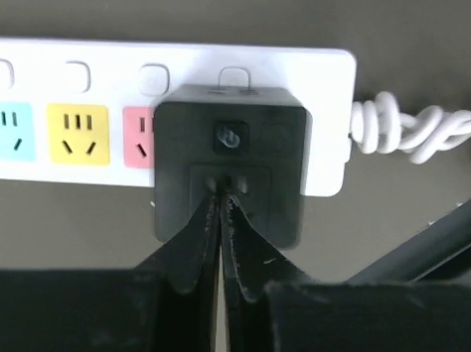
Would shifting the black cube plug near (232, 156) to the right, in the camera's view, reduce its clearance from the white power strip near (15, 76)?
[a] no
[b] yes
[a] no
Copying the photo's arrangement of the black cube plug near (232, 156) and the white power strip near (15, 76) onto a shelf, which side would the black cube plug near (232, 156) occupy, right or left?
[a] left
[b] right
[b] right
Using the usual image convention with the origin at the top-left corner, which has a smaller row index: the white power strip near (15, 76) or the black cube plug near (232, 156)?
[a] the black cube plug
[b] the white power strip
[b] the white power strip
